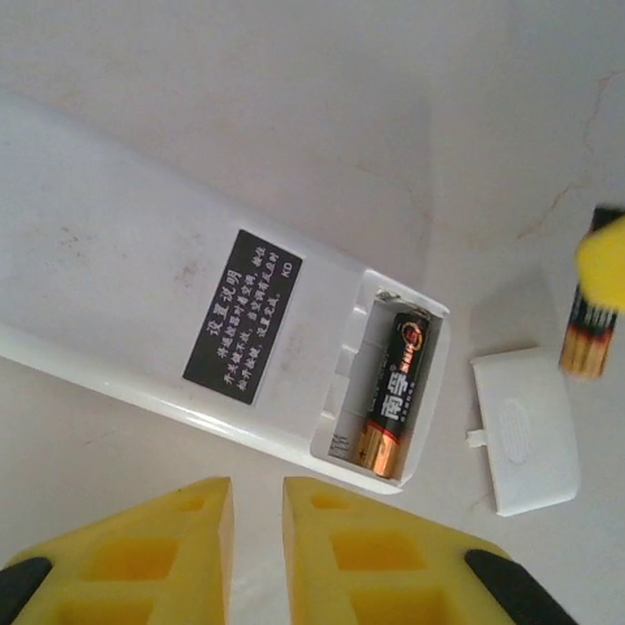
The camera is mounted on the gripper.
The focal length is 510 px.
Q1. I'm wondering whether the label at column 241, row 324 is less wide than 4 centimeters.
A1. yep

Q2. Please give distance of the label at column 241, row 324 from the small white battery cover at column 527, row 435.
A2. Approximately 10.2 centimeters.

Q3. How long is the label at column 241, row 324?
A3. Estimated 3.7 centimeters.

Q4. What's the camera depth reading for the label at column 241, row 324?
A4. Approximately 11.7 centimeters.

